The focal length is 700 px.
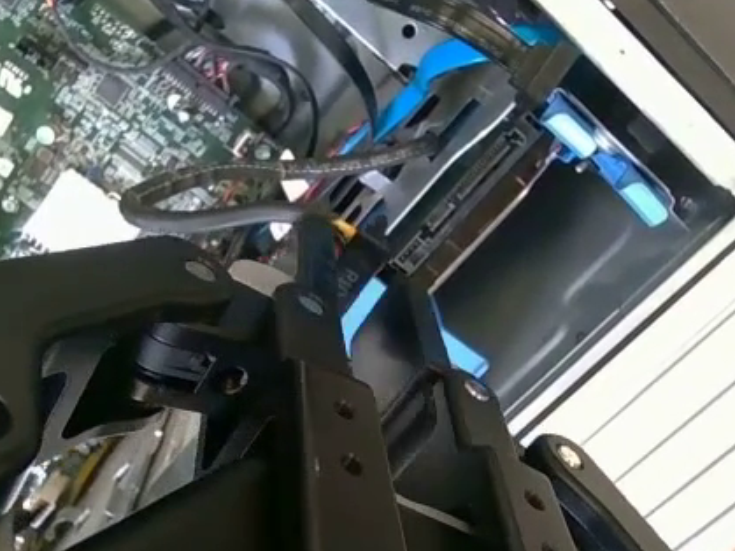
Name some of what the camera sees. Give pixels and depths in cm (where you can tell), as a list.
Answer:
- disk (463, 207): 21.4 cm
- black wire (241, 216)

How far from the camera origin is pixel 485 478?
0.099 m

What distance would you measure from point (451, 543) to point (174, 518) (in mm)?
38

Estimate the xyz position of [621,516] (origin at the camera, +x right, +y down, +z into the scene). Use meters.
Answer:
(0.040, 0.038, 0.109)

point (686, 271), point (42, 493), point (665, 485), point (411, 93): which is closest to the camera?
point (686, 271)

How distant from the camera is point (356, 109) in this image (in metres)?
0.338

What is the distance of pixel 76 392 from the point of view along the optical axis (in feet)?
0.306

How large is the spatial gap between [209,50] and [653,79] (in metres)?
0.199

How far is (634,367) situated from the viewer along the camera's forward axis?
402 mm

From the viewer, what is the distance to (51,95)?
12.69 inches

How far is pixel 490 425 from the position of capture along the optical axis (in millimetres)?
116

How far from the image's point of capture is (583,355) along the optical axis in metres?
0.216

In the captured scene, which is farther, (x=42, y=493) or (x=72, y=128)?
(x=42, y=493)

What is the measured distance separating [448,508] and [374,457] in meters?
0.025

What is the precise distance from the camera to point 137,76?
32.2 centimetres

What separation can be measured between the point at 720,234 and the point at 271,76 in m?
0.205

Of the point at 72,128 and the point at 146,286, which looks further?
the point at 72,128

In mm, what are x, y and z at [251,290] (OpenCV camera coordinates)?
(-20, 3, 118)
